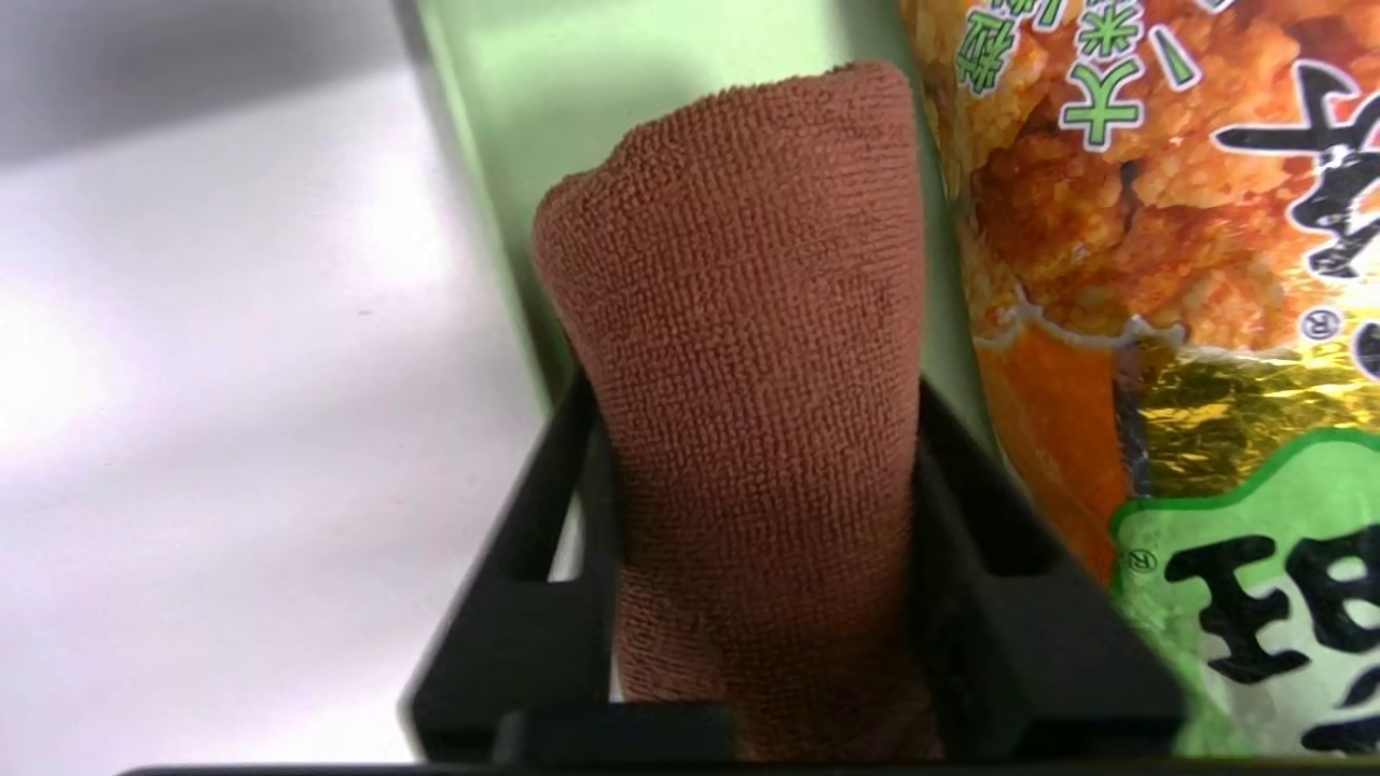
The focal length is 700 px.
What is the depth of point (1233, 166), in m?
0.10
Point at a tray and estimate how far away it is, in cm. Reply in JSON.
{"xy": [563, 71], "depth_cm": 14.1}
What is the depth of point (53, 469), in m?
0.15
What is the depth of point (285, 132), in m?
0.14
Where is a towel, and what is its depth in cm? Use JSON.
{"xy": [730, 246], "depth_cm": 9.3}
